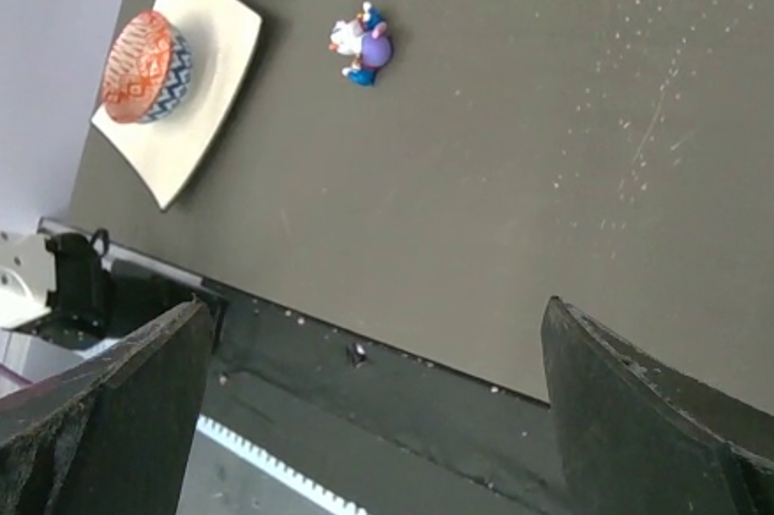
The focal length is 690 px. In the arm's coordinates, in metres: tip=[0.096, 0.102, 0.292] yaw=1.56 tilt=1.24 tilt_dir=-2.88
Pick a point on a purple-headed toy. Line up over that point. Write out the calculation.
Purple-headed toy: pixel (360, 37)
Going straight down, the gripper lands at: (713, 372)
Gap right in the image ≈ -0.226 m
Gap up in the image ≈ 0.265 m
Image right, in the arm's axes = (cos(yaw), sin(yaw)) = (cos(1.56), sin(1.56)) = (0.011, 1.000)
Image up, in the arm's axes = (-sin(yaw), cos(yaw)) = (-1.000, 0.011)
Move = gap right × image right + gap up × image up = -0.226 × (0.011, 1.000) + 0.265 × (-1.000, 0.011) = (-0.267, -0.223) m
Target = tip + move = (0.096, 0.102) + (-0.267, -0.223) = (-0.171, -0.121) m
Length of the move = √((-0.267)² + (-0.223)²) = 0.348 m
Already lined up (within 0.02 m)? 0.348 ≥ 0.02, so no
